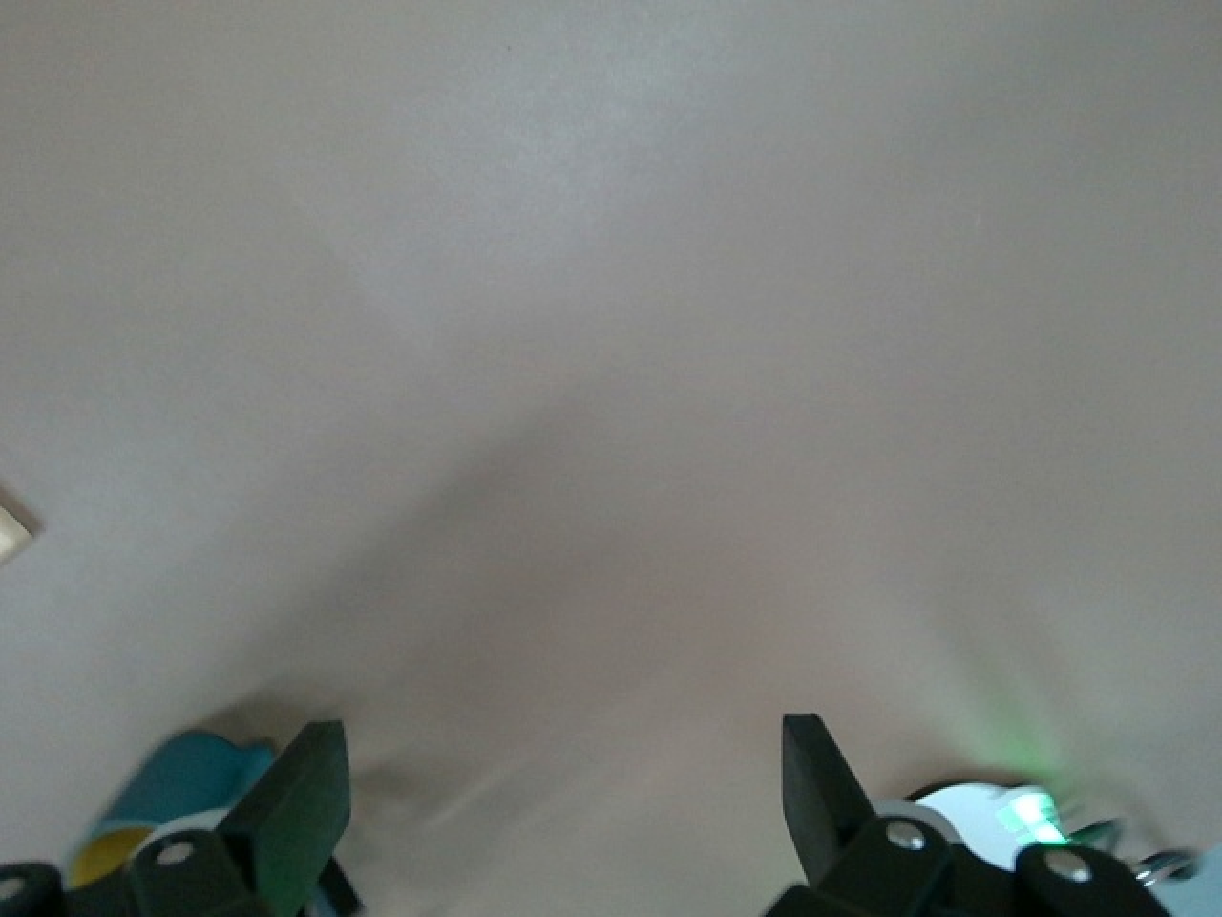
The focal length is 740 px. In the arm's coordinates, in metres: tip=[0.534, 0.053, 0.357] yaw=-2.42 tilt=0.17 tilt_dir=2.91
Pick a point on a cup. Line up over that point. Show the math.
Cup: pixel (182, 784)
Going straight down, the gripper lands at: (544, 418)
Gap right in the picture ≈ -0.243 m
Gap up in the picture ≈ -0.219 m
Picture right, in the arm's axes = (cos(yaw), sin(yaw)) = (cos(-2.42), sin(-2.42)) = (-0.751, -0.661)
Picture up, in the arm's axes = (-sin(yaw), cos(yaw)) = (0.661, -0.751)
Move = gap right × picture right + gap up × picture up = -0.243 × (-0.751, -0.661) + (-0.219) × (0.661, -0.751) = (0.038, 0.325) m
Target = tip + move = (0.534, 0.053) + (0.038, 0.325) = (0.572, 0.378) m
Length of the move = √(0.038² + 0.325²) = 0.327 m
Already lined up (within 0.02 m)? 0.327 ≥ 0.02, so no
